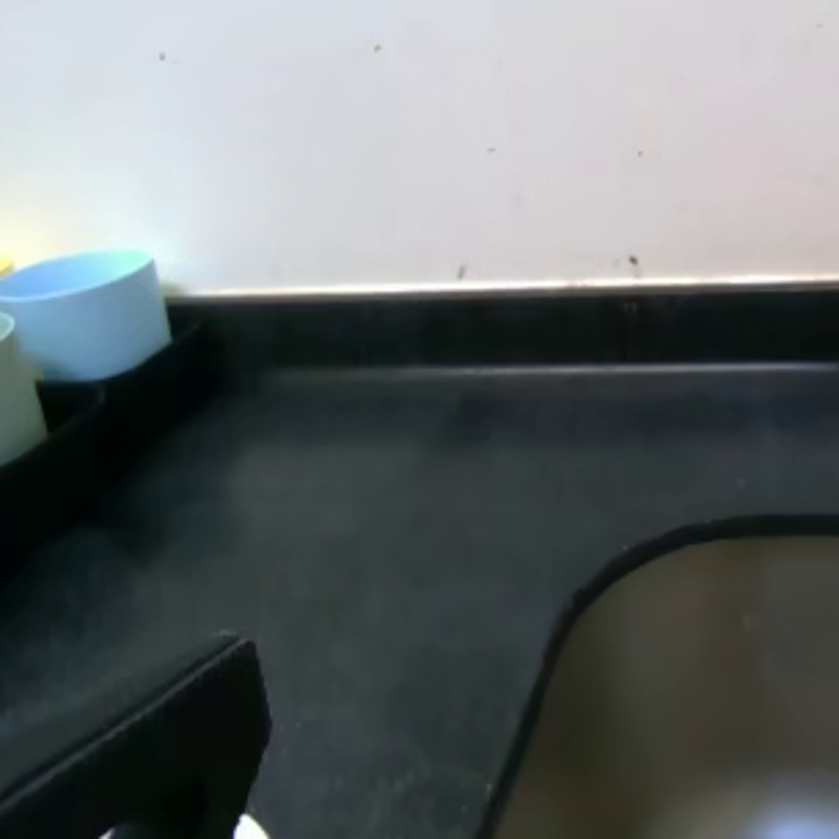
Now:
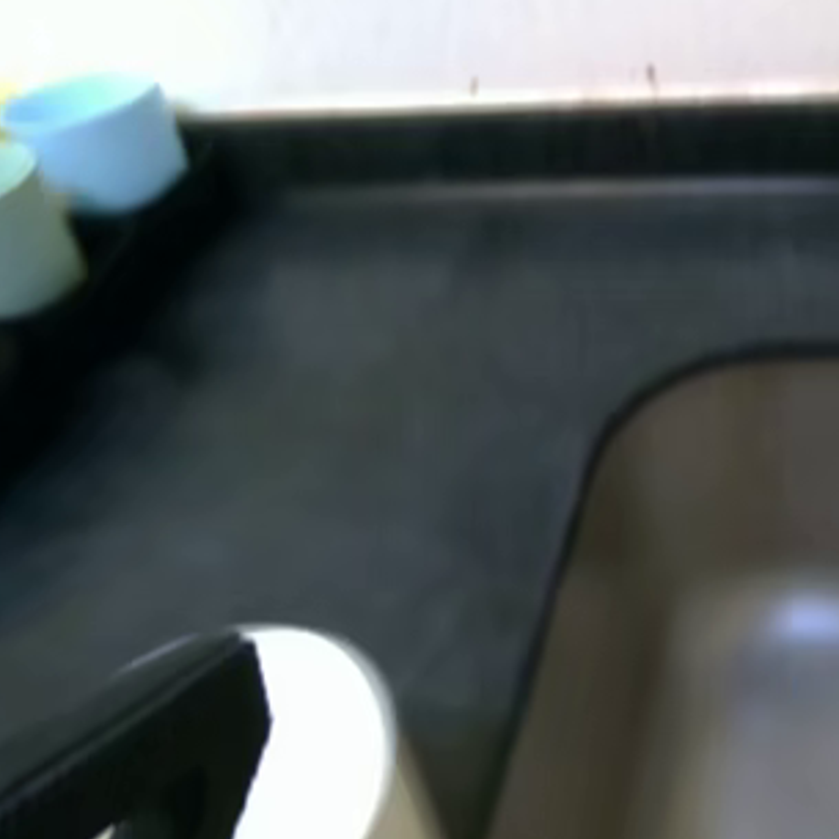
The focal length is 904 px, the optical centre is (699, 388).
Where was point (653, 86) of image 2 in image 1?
[636, 274]
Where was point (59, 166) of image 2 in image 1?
[39, 335]
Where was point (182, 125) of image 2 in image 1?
[171, 303]
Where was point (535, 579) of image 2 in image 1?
[486, 765]
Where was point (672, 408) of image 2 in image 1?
[646, 584]
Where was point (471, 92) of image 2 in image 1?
[459, 277]
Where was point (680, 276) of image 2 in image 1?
[658, 452]
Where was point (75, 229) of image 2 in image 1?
[41, 394]
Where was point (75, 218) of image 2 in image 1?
[43, 383]
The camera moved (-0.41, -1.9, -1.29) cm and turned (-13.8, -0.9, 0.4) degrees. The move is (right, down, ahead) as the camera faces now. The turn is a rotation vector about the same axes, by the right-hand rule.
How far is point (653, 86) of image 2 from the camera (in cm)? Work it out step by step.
In image 1: (636, 274)
Lens distortion: small
Corrected for the turn = (636, 274) rotated by (13.8, 0.9, -0.4) degrees = (645, 42)
Disparity in y = 42 - 86 = -44 px
Pixels from centre = 42 - 388 = -346 px
Depth = (focal length · move down - pixels from centre · move ahead) / disparity = (904 · (-1.9) - (-346) · (-1.29)) / (-44) = (-1717.6 - 446.34) / (-44) = -2163.94 / (-44) = 49.2 cm
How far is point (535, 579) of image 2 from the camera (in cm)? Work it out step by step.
In image 1: (486, 765)
Lens distortion: small
Corrected for the turn = (486, 765) rotated by (13.8, 0.9, -0.4) degrees = (516, 529)
Disparity in y = 529 - 579 = -50 px
Pixels from centre = 529 - 388 = 141 px
Depth = (focal length · move down - pixels from centre · move ahead) / disparity = (904 · (-1.9) - 141 · (-1.29)) / (-50) = (-1717.6 - (-181.89)) / (-50) = -1535.71 / (-50) = 30.7 cm
